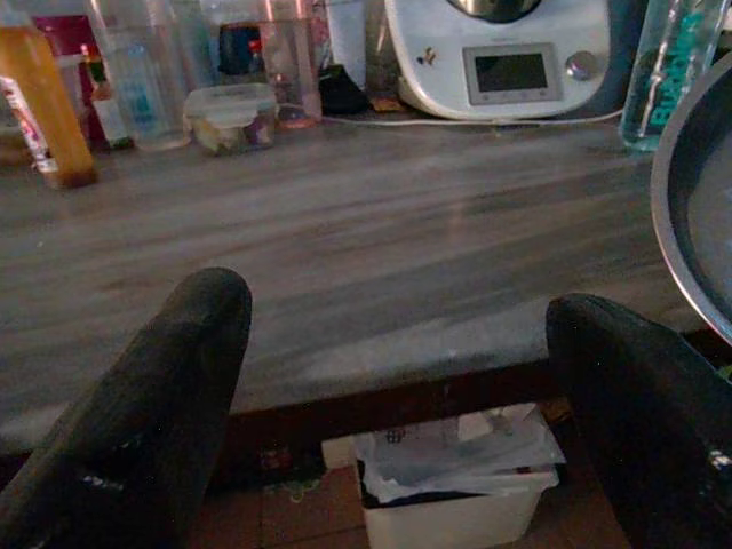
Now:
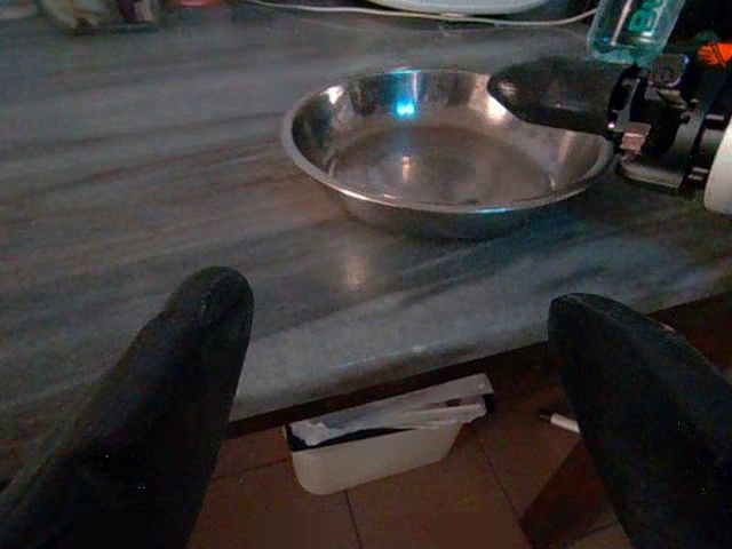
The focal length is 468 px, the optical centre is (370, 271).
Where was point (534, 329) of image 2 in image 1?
[540, 345]
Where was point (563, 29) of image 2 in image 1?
[602, 124]
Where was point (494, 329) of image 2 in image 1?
[509, 344]
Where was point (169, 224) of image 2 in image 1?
[284, 278]
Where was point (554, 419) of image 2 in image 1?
hidden
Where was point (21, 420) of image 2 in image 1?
hidden
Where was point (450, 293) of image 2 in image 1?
[478, 321]
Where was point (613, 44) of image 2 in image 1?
[641, 135]
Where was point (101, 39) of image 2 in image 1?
[233, 156]
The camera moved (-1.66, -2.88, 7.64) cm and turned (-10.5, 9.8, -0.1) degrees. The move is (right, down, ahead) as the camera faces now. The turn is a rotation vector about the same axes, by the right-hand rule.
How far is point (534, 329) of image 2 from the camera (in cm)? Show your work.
Match in image 1: (540, 345)
Lens distortion: small
Without the rotation = (540, 345) rotated by (10.5, -9.8, 0.1) degrees = (452, 257)
Disparity in x = 452 − 534 = -82 px
Pixels from centre = 452 − 370 = 82 px
Depth = (focal length × move right − pixels from centre × move ahead) ÷ disparity = (468 × (-1.66) − 82 × 7.64) ÷ (-82) = (-776.88 − 626.48) ÷ (-82) = -1403.36 ÷ (-82) = 17.1 cm
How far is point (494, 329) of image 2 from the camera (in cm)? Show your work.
Match in image 1: (509, 344)
Lens distortion: small
Without the rotation = (509, 344) rotated by (10.5, -9.8, 0.1) degrees = (424, 257)
Disparity in y = 257 − 329 = -72 px
Pixels from centre = 257 − 271 = -14 px
Depth = (focal length × move down − pixels from centre × move ahead) ÷ disparity = (468 × (-2.88) − (-14) × 7.64) ÷ (-72) = (-1347.84 − (-106.96)) ÷ (-72) = -1240.88 ÷ (-72) = 17.2 cm
